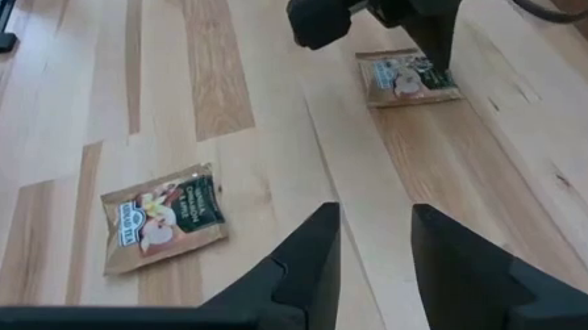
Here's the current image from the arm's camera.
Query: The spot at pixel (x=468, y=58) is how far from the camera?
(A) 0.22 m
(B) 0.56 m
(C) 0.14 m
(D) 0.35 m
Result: (D) 0.35 m
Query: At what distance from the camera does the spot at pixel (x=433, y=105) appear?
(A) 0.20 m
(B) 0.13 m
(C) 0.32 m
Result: (C) 0.32 m
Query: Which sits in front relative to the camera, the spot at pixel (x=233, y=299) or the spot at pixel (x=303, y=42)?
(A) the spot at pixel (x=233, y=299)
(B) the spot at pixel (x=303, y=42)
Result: (A) the spot at pixel (x=233, y=299)
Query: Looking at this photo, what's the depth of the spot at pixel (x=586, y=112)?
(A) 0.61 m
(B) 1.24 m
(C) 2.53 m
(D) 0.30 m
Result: (D) 0.30 m
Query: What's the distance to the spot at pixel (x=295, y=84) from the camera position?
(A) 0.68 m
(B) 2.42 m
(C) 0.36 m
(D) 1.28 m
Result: (C) 0.36 m
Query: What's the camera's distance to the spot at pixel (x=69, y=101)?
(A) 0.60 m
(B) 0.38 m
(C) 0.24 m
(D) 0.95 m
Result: (B) 0.38 m
